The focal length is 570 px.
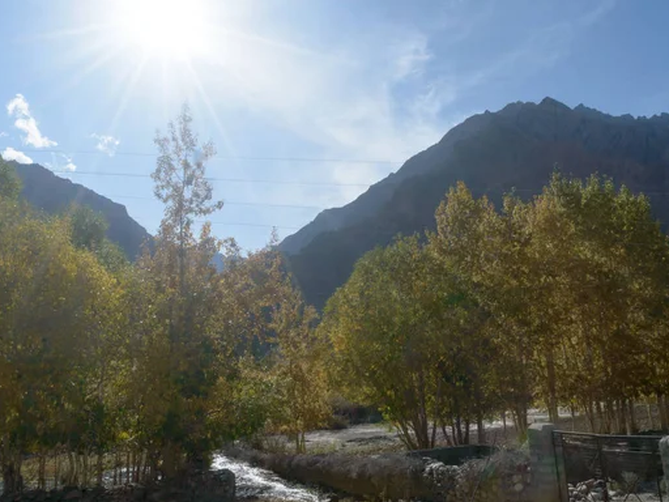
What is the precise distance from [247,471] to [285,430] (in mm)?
2666

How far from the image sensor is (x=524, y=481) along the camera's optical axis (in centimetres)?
1194

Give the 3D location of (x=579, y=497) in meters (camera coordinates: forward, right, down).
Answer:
(12.36, 5.37, 5.40)

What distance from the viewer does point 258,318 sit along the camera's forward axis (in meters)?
15.9

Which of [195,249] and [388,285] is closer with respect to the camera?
[195,249]

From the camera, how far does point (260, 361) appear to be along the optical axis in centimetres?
1615

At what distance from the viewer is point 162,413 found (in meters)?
13.4

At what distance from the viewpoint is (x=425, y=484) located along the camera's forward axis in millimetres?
15578

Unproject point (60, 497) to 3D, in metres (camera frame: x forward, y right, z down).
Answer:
(13.28, -6.24, 5.62)

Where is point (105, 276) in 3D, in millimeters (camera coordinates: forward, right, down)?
(13957, -5509, 614)

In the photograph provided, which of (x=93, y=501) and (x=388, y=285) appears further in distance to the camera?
(x=388, y=285)

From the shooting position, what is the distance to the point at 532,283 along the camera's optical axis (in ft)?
61.6

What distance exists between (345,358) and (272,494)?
5.43 metres

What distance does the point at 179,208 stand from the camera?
1544 cm

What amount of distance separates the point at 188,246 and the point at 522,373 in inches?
463

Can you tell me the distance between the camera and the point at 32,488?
14326 mm

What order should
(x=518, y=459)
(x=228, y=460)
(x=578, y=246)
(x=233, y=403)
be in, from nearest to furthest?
(x=518, y=459)
(x=233, y=403)
(x=578, y=246)
(x=228, y=460)

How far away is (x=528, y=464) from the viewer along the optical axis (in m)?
12.2

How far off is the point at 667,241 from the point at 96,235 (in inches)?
1086

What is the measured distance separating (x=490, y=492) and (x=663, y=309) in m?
11.7

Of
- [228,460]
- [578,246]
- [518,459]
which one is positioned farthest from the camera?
[228,460]

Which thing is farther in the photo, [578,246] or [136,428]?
[578,246]

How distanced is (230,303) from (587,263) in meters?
12.1
